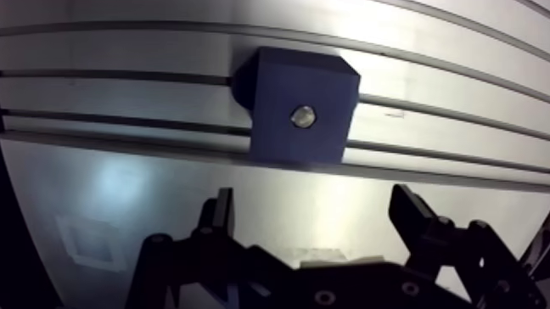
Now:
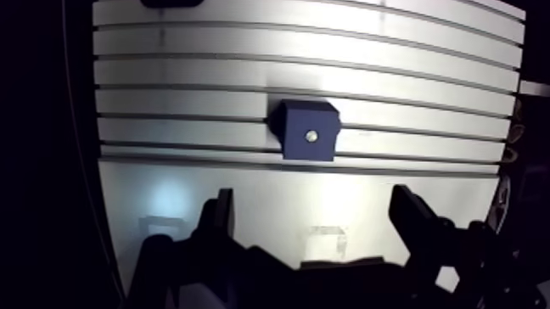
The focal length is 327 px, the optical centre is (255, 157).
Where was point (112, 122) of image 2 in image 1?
[15, 83]
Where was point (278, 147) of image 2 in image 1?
[247, 126]
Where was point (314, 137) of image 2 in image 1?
[309, 119]
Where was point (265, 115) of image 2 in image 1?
[227, 73]
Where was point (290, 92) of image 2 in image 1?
[271, 34]
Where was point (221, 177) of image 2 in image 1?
[157, 170]
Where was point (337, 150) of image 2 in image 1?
[350, 138]
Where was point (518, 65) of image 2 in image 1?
out of view
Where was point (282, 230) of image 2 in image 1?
hidden
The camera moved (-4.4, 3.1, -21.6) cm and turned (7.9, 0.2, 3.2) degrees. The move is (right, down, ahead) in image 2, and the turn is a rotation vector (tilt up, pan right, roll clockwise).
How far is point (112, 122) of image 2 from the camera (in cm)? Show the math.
In image 1: (15, 83)
Lens distortion: too large to triangulate
Depth: about 51.7 cm
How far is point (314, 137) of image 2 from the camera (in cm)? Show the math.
In image 1: (309, 119)
Lens distortion: small
Corrected for the turn = (309, 119) rotated by (-7.9, -0.2, -3.2) degrees = (307, 161)
Shift in y = 161 - 137 = 24 px
Pixels from centre = 161 - 157 = 4 px
Depth = (focal length * move down - pixels from centre * move ahead) / shift = (327 * 3.1 - 4 * (-21.6)) / 24 = (1013.7 - (-86.4)) / 24 = 1100.1 / 24 = 45.8 cm
